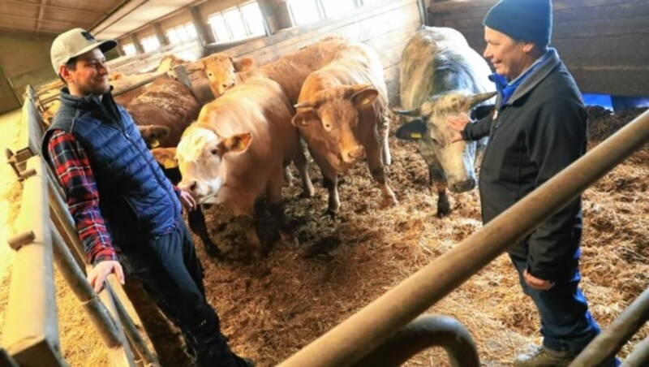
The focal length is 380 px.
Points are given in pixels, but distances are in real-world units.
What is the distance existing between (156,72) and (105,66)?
718 centimetres

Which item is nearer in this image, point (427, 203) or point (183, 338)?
point (183, 338)

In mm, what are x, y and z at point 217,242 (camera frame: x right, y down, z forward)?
(-1350, 744, 4840)

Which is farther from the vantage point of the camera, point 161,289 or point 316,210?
point 316,210

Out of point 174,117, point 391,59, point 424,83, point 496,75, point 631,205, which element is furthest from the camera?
point 391,59

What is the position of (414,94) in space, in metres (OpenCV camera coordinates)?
(1.11, -1.10, 4.75)

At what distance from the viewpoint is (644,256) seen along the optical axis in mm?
2965

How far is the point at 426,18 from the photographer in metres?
7.91

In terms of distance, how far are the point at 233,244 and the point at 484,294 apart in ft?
9.55

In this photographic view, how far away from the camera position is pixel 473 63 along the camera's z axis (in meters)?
4.54

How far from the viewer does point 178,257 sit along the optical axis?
2408 mm

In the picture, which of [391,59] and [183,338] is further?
[391,59]

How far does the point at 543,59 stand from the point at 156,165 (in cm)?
226

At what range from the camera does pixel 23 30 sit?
67.2 feet

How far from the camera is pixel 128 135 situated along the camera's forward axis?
2262 millimetres

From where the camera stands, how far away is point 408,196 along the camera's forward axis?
478 cm

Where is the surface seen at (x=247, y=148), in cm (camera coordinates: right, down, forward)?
(-77, -35, 384)

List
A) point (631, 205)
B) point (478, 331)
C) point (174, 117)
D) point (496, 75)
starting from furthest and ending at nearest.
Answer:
point (174, 117) > point (631, 205) > point (478, 331) > point (496, 75)

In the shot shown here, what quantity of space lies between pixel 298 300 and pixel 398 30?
6245 millimetres

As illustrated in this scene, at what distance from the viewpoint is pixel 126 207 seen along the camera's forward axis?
7.14ft

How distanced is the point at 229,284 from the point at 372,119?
244cm

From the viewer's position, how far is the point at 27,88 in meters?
8.34

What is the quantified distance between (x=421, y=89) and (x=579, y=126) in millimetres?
3012
